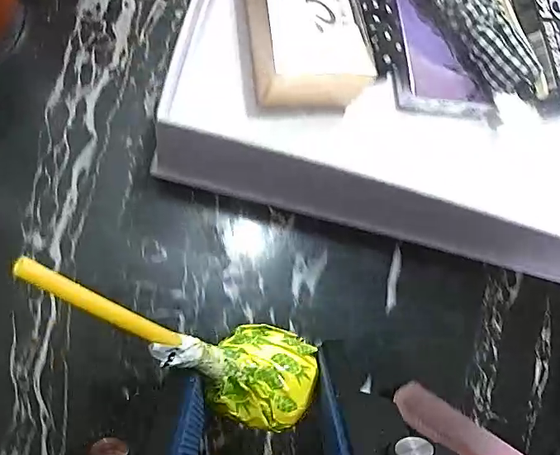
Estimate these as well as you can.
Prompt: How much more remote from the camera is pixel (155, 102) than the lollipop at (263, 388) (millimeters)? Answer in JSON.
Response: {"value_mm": 115}

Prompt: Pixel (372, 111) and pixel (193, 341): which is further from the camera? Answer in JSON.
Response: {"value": "pixel (372, 111)"}

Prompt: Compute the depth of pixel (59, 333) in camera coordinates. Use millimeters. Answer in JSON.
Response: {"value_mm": 193}

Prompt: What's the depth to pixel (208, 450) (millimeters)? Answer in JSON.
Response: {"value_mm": 197}

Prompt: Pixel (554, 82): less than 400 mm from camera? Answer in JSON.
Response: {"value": true}

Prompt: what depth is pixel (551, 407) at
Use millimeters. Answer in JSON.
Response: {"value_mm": 237}

